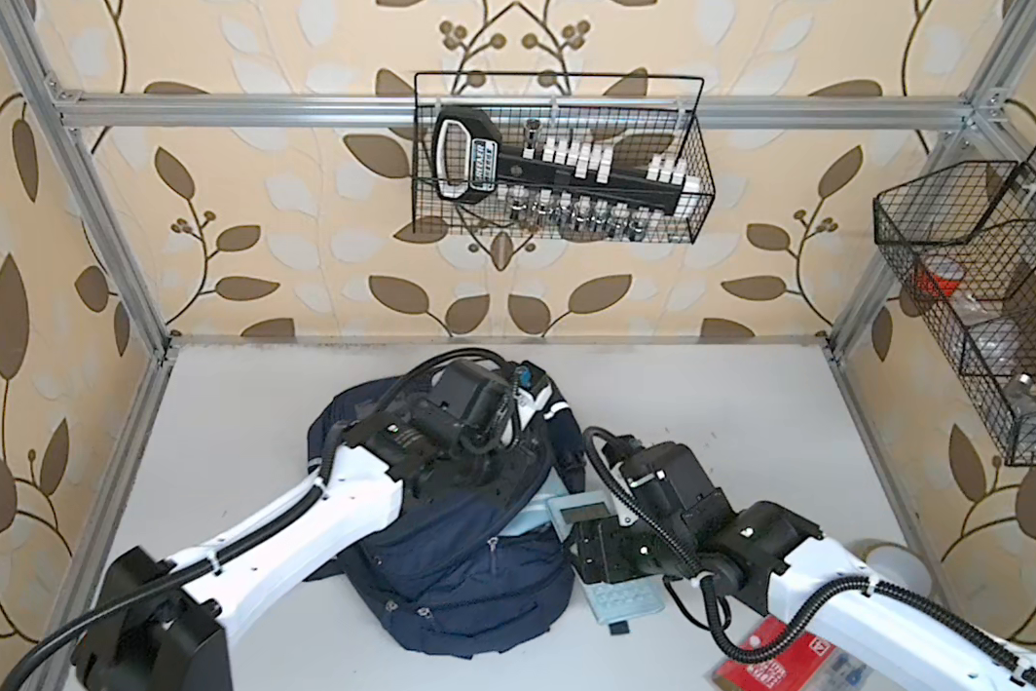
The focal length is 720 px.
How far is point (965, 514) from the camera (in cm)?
97.1
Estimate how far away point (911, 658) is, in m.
0.474
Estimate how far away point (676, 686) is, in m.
0.862
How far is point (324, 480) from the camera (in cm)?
53.5
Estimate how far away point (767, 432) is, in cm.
110.8
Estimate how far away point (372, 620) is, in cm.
88.2
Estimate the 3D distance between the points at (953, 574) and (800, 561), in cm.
63.2
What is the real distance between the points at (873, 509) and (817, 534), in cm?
57.5
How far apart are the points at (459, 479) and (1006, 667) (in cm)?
41.5
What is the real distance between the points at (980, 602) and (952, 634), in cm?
61.4
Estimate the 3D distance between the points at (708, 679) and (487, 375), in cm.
50.7
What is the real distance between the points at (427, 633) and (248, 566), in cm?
39.4
